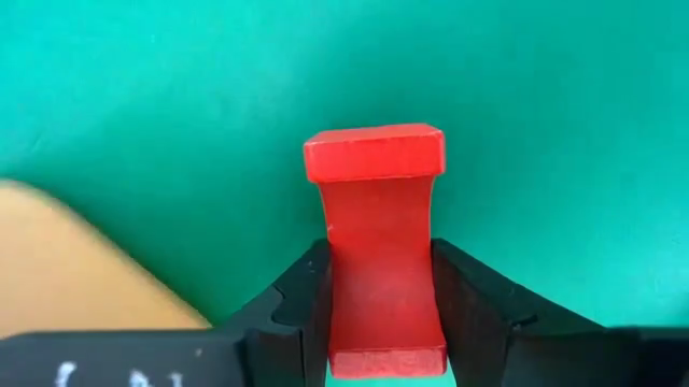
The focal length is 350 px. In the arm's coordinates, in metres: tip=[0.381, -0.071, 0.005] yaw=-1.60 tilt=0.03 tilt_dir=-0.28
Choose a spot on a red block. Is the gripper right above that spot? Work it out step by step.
Red block: pixel (375, 247)
Going straight down, the gripper lands at: (379, 257)
Error right in the picture ≈ -0.002 m
Error up in the picture ≈ 0.009 m
Picture right, in the arm's axes = (cos(yaw), sin(yaw)) = (cos(-1.60), sin(-1.60)) = (-0.029, -1.000)
Picture up, in the arm's axes = (-sin(yaw), cos(yaw)) = (1.000, -0.029)
Move = error right × picture right + error up × picture up = -0.002 × (-0.029, -1.000) + 0.009 × (1.000, -0.029) = (0.009, 0.002) m
Target = tip + move = (0.381, -0.071) + (0.009, 0.002) = (0.390, -0.069) m
Length of the move = √(0.009² + 0.002²) = 0.009 m
Lined up (within 0.02 m)? 0.009 < 0.02, so yes
